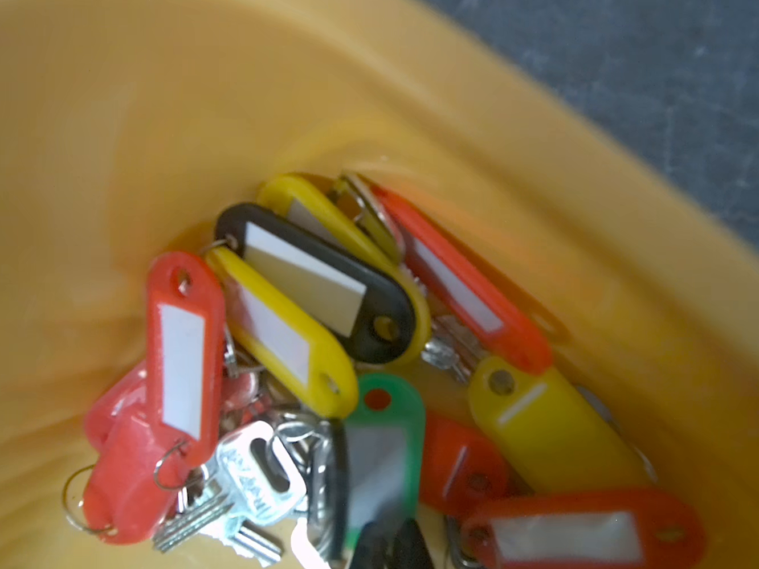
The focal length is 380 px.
> Tell me how wide the green tag at (384, 426) is. Tell me briefly.
Something like 16 millimeters.
> I'm curious how long the red key tag at (186, 312) is. Tell me briefly.
Around 49 millimeters, longest side.
> What depth would a depth sensor at the camera report for the red key tag at (186, 312)? Tell me briefly.
Estimated at 83 millimeters.
